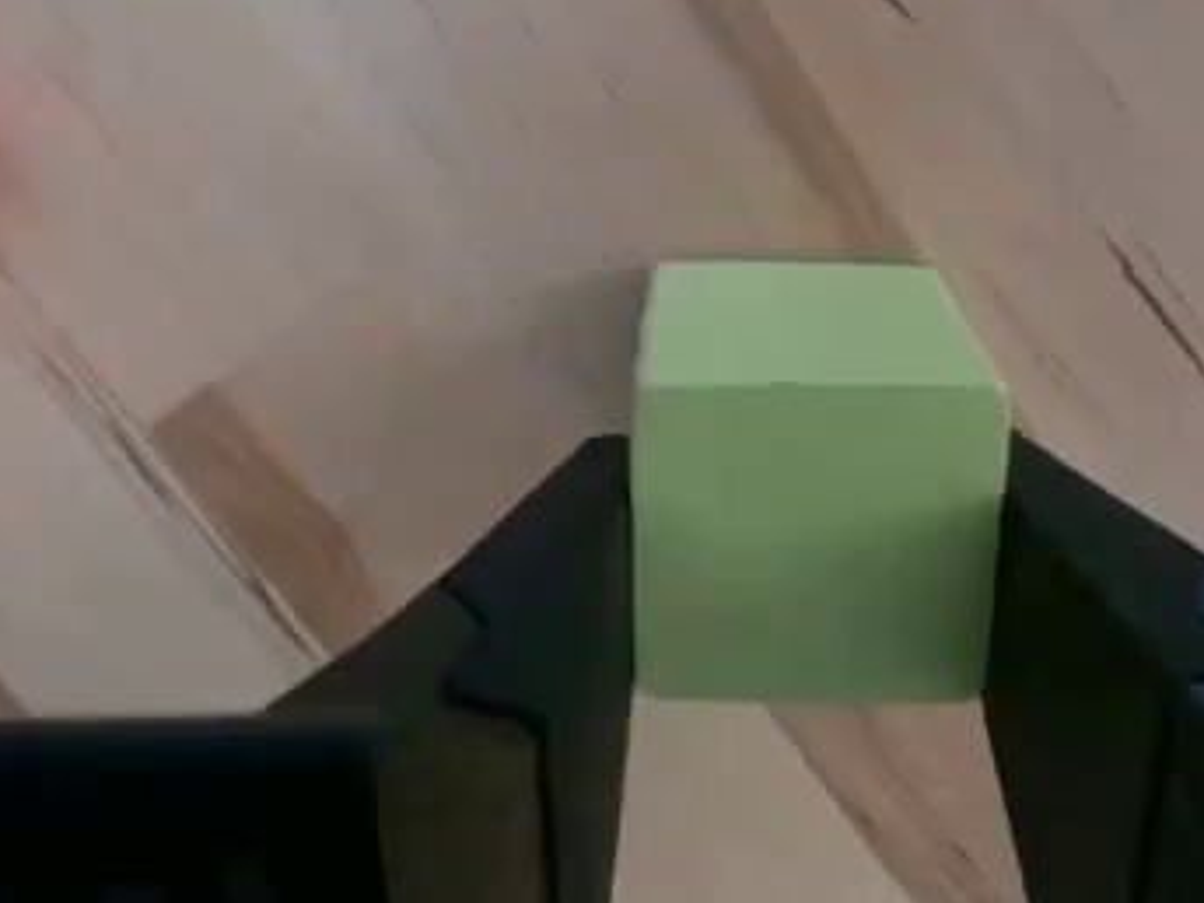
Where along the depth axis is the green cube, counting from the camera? 89 millimeters
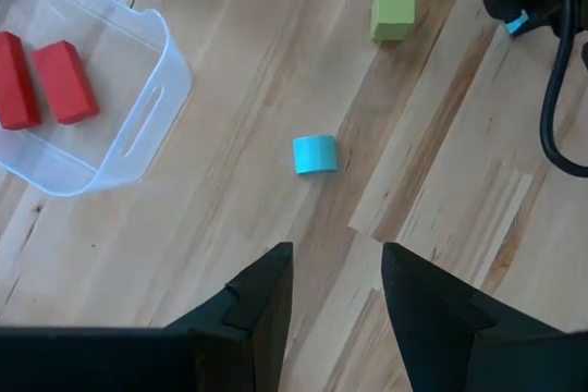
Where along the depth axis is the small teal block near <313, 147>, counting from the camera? 298 millimeters
